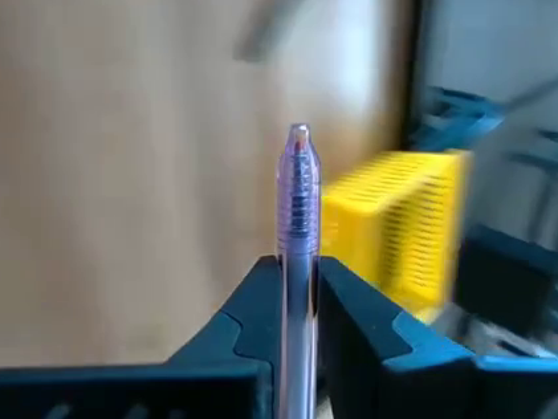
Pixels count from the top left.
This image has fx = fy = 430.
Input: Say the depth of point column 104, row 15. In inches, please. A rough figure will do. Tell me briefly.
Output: Relative to the camera, point column 104, row 15 sits at a depth of 7 inches.
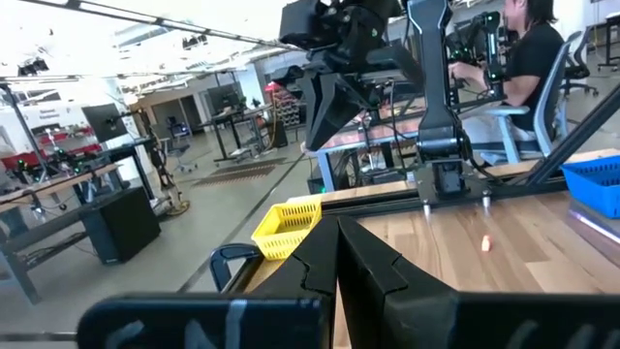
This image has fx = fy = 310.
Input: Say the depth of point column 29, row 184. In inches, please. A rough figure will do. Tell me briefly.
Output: Relative to the camera, point column 29, row 184 sits at a depth of 118 inches.
